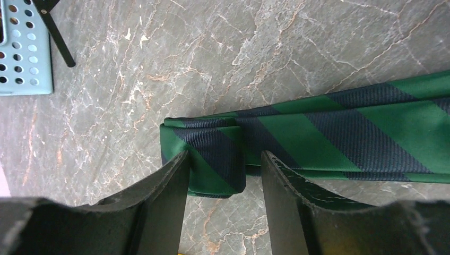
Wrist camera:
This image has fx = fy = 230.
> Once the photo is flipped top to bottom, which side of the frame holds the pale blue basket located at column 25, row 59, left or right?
Left
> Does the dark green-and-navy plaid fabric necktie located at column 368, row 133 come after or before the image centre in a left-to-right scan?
After
